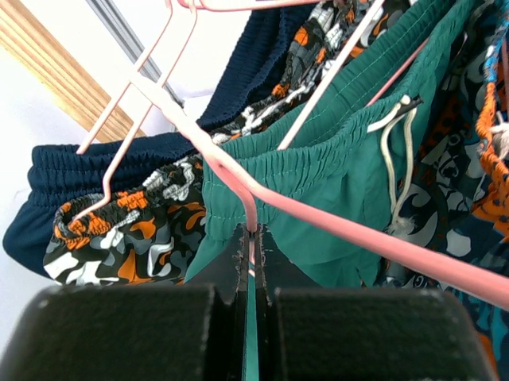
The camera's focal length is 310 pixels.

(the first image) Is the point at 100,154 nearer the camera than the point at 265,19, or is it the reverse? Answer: The point at 100,154.
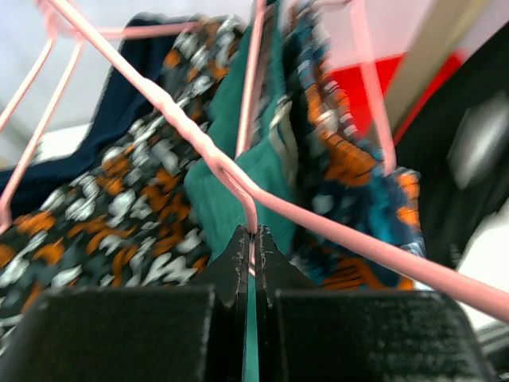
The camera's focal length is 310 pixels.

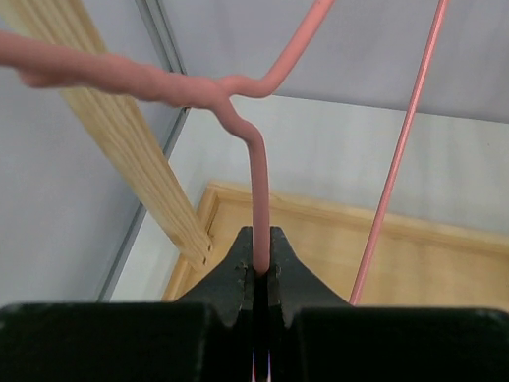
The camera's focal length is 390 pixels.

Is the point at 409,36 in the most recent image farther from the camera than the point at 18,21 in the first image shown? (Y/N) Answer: Y.
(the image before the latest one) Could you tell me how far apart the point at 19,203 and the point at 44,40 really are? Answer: 0.513 meters.
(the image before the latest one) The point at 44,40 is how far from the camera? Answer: 0.585 meters.
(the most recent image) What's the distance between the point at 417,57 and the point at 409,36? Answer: 0.045 meters.
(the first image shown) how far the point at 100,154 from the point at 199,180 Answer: 0.079 meters.
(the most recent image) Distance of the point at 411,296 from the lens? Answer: 0.558 meters.
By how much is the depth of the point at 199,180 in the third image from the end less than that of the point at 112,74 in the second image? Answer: 0.058 meters.
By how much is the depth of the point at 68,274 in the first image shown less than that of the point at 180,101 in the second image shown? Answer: 0.091 meters.
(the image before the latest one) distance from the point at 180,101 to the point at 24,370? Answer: 0.330 meters.
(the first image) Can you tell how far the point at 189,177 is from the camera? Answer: 0.259 meters.
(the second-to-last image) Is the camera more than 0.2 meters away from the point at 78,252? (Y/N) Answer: Y.
